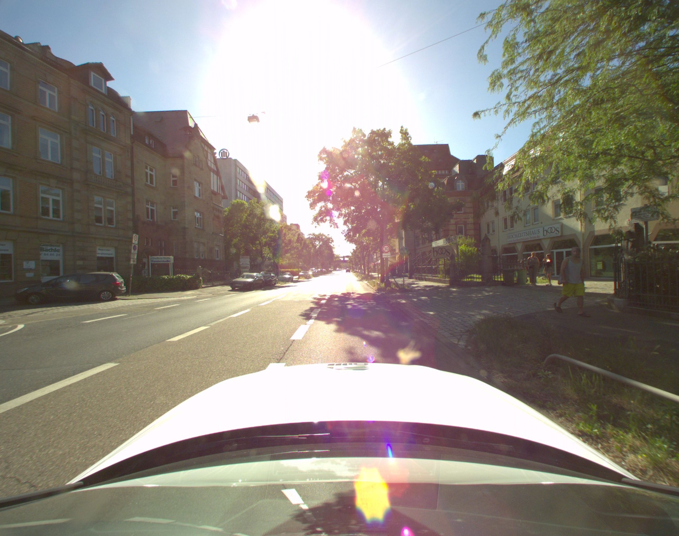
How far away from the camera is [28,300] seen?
13.1 metres

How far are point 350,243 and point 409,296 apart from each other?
1328 inches

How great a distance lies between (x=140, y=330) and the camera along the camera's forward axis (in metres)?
7.22

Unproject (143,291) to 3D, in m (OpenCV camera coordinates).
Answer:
(-14.76, 1.80, 18.70)

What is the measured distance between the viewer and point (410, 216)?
52.5 ft

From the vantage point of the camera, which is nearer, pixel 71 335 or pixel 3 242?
pixel 71 335

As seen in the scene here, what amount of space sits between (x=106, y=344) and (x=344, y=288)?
15.5 metres

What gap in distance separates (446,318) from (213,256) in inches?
1264

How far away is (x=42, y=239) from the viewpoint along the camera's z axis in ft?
55.5

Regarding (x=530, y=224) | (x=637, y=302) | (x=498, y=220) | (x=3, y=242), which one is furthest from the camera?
(x=498, y=220)

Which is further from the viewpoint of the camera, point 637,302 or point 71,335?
point 71,335

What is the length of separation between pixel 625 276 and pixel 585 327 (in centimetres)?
241

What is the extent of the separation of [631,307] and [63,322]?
1756cm

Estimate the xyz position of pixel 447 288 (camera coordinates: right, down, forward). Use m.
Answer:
(5.97, 1.25, 14.70)

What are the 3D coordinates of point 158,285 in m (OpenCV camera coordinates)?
(-14.01, 1.42, 19.21)

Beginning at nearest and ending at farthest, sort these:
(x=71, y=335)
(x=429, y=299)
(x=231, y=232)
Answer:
1. (x=71, y=335)
2. (x=429, y=299)
3. (x=231, y=232)

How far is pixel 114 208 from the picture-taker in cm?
2119

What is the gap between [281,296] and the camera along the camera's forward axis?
52.3 ft

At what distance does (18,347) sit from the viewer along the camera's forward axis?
234 inches

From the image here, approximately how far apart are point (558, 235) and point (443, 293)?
634 inches

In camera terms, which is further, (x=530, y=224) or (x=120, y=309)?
(x=530, y=224)

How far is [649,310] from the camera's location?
19.1 ft

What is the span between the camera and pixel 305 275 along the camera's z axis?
51.4 m
